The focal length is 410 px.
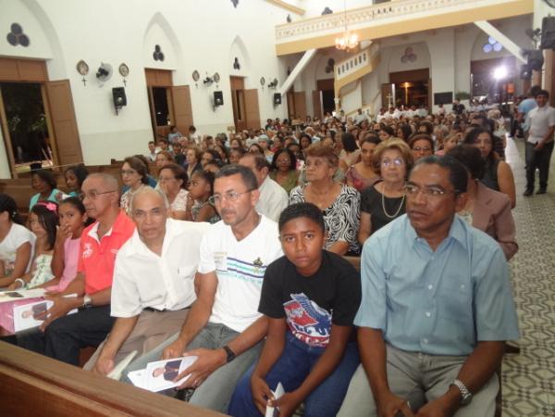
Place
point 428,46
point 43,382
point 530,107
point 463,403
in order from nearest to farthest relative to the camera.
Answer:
point 43,382
point 463,403
point 530,107
point 428,46

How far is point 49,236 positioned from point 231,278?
1824 millimetres

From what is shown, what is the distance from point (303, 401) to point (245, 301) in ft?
1.78

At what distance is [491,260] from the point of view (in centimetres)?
148

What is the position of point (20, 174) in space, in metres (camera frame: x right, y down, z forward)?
(-5.49, -0.72, 8.70)

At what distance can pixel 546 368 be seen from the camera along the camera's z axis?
2.31 meters

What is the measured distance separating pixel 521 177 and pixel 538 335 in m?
5.38

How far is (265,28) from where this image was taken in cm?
1647

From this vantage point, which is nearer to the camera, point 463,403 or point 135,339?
point 463,403

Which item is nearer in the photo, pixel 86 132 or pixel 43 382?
pixel 43 382

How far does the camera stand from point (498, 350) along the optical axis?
147cm

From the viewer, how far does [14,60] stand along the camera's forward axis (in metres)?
8.28

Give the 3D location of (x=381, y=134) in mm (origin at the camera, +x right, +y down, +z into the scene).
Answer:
(1566, -1107, 6125)

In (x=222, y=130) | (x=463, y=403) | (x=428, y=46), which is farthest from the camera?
(x=428, y=46)

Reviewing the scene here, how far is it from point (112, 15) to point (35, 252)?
877 centimetres

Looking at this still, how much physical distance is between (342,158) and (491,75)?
1505 centimetres

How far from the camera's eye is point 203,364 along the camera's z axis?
1745mm

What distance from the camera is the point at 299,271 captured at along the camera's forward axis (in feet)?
5.78

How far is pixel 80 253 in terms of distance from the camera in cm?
258

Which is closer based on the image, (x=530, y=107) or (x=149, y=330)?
(x=149, y=330)

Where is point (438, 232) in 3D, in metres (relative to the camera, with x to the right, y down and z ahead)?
(0.63, 0.09, 1.58)

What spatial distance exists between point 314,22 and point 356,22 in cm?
171

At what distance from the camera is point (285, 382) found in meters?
1.70
